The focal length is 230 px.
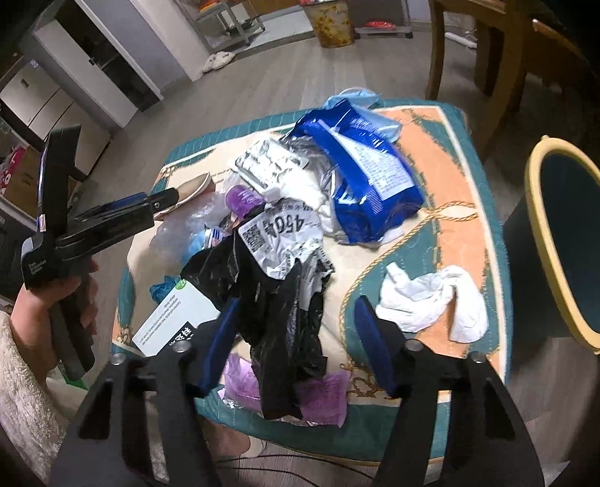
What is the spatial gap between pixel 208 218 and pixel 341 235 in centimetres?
15.1

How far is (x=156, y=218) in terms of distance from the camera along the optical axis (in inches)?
8.85

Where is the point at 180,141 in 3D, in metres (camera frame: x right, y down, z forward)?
(-0.546, -0.485, 0.896)

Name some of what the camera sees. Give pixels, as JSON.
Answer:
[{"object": "crumpled black plastic bag", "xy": [277, 311]}]

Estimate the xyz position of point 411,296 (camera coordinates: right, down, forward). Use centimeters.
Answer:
(8.8, 3.9, 16.0)

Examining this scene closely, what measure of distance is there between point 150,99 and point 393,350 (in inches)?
104.49

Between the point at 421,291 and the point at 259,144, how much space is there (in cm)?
27.4

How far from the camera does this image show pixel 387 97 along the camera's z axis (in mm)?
590

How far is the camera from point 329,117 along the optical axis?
0.702ft

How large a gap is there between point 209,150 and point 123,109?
2.562 meters

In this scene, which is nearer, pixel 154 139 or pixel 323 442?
pixel 323 442

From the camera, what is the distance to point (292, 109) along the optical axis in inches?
27.55

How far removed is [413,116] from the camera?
0.770 feet

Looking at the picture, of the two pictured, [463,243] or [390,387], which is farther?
[463,243]

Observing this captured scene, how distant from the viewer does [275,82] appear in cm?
84.2

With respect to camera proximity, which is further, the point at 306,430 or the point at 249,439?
the point at 249,439

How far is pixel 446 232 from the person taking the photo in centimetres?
17.8

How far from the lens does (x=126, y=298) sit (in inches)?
11.00
